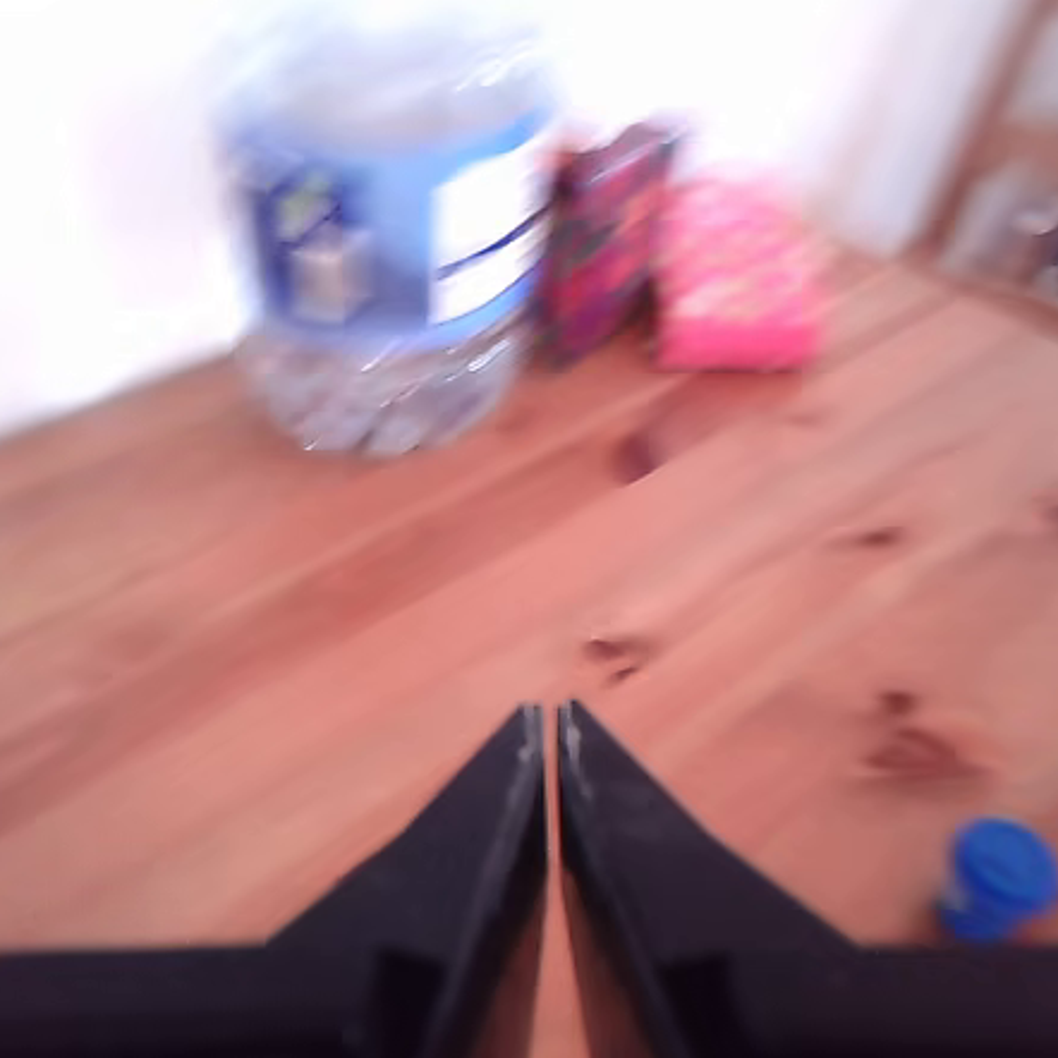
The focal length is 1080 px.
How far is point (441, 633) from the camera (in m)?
0.49
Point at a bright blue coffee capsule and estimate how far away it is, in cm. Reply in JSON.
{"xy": [996, 877], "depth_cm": 36.8}
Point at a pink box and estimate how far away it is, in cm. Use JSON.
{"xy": [740, 278], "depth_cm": 66.5}
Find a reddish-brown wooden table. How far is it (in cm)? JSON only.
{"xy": [209, 680], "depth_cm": 46.8}
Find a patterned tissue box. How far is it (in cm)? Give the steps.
Position in the image: (604, 238)
Opposite edges: (568, 362), (625, 127)
Apparent span = √((625 - 568)² + (362 - 127)²) = 242 px
Actual span ≈ 13.5 cm
Distance = focal length × actual span / apparent span = 1080 × 13.5 / 242 = 60.2 cm
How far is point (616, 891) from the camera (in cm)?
8.4
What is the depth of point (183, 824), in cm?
41.7
